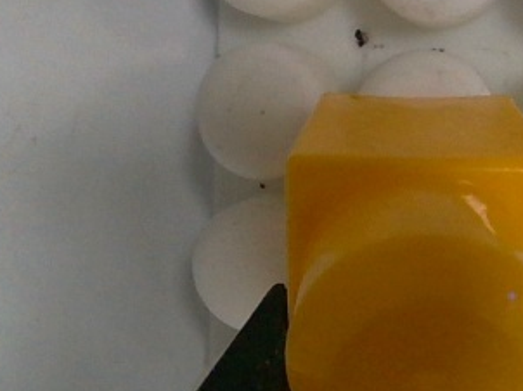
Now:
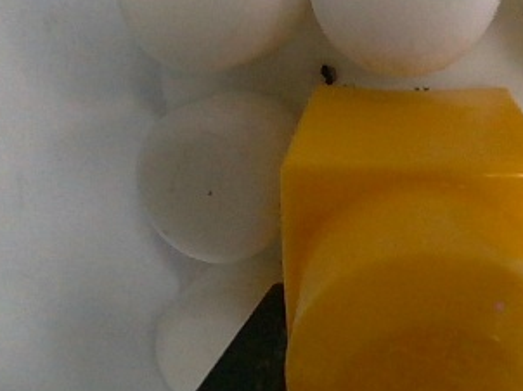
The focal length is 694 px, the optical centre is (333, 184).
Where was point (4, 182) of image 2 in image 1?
[58, 113]
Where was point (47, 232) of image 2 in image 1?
[87, 163]
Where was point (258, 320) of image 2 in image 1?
on the gripper
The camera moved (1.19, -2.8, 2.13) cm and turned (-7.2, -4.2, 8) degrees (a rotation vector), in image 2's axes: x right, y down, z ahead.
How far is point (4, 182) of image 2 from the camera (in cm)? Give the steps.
Same point in image 1: (58, 113)
Lens distortion: small
Without the rotation = (58, 113) rotated by (7.2, 4.2, -8) degrees = (98, 62)
Disparity in y = 62 - 182 = -120 px
Pixels from centre = 62 - 184 = -122 px
Depth = (focal length * move down - pixels from centre * move ahead) / disparity = (694 * (-2.8) - (-122) * 2.13) / (-120) = (-1943.2 - (-259.86)) / (-120) = -1683.34 / (-120) = 14.0 cm
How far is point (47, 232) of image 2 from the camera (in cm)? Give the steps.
Same point in image 1: (87, 163)
Lens distortion: small
Without the rotation = (87, 163) rotated by (7.2, 4.2, -8) degrees = (134, 107)
Disparity in y = 107 - 232 = -125 px
Pixels from centre = 107 - 184 = -77 px
Depth = (focal length * move down - pixels from centre * move ahead) / disparity = (694 * (-2.8) - (-77) * 2.13) / (-125) = (-1943.2 - (-164.01)) / (-125) = -1779.19 / (-125) = 14.2 cm
